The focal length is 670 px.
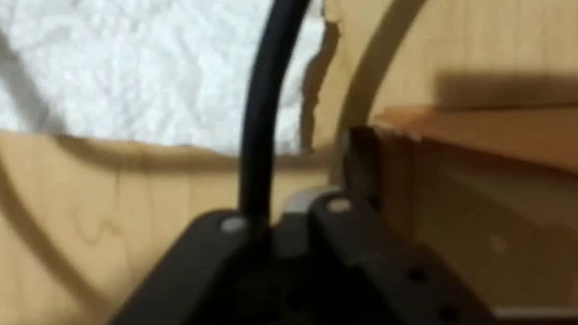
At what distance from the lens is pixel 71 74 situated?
159mm

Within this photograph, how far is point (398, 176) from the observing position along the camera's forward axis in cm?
14.8

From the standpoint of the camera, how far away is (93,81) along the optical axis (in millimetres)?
159

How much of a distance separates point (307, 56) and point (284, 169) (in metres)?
0.031

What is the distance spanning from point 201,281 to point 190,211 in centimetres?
6.7

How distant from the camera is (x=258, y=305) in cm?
12.0

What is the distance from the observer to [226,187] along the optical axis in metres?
0.170

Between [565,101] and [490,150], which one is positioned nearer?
[490,150]

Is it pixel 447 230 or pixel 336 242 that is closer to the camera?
pixel 336 242

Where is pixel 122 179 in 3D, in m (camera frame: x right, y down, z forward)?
(-0.039, 0.004, 0.168)

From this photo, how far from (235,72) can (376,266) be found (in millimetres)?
73

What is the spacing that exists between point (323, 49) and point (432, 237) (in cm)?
5.2

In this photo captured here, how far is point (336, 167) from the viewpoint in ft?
0.558

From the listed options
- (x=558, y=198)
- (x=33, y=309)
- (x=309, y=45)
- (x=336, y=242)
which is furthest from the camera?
(x=33, y=309)

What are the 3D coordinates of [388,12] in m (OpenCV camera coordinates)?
(0.024, -0.037, 0.159)

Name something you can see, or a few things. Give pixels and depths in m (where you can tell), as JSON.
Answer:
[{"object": "white paper", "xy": [156, 1], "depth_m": 0.155}, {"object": "black cable", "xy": [288, 1]}]

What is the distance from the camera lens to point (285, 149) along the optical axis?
16.4cm

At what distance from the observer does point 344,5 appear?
0.159 meters
